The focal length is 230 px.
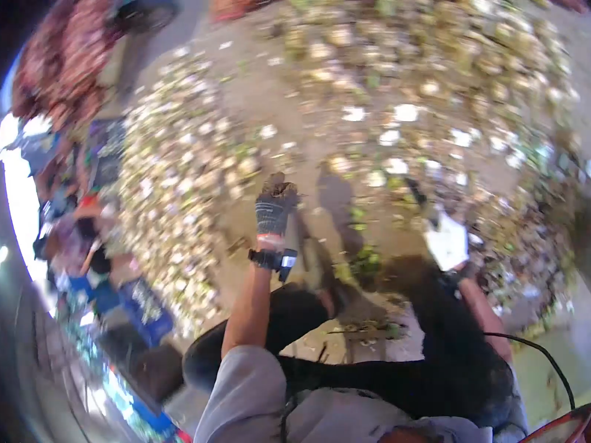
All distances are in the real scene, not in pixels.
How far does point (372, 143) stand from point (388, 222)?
8.08 inches

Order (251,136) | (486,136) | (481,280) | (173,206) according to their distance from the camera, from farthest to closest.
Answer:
(173,206) → (251,136) → (481,280) → (486,136)

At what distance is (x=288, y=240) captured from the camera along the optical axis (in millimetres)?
649

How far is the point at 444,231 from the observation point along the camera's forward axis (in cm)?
35.4

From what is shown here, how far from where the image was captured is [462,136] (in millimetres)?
408

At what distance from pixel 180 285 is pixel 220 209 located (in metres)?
0.58

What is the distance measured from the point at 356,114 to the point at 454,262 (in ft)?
1.35

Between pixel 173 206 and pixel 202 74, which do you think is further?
pixel 173 206

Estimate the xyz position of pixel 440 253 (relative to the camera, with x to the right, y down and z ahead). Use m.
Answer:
(0.266, 0.060, 0.356)

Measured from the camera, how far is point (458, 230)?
34.9 cm

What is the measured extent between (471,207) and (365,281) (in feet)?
1.21

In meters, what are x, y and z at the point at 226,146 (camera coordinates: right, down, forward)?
(-0.226, -0.240, 0.684)

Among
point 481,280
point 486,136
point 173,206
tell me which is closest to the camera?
point 486,136

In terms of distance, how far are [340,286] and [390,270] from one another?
17.2 centimetres

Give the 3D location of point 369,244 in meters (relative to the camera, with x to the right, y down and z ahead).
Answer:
(0.199, 0.063, 0.591)

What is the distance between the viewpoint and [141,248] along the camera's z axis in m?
1.14

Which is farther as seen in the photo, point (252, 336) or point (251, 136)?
point (251, 136)

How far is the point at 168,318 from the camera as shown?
1.44m

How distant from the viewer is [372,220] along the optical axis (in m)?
0.57

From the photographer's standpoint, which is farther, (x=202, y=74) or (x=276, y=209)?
(x=202, y=74)

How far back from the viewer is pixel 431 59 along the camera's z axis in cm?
34.8

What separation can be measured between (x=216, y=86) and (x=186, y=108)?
156mm

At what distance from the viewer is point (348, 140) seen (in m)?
0.55
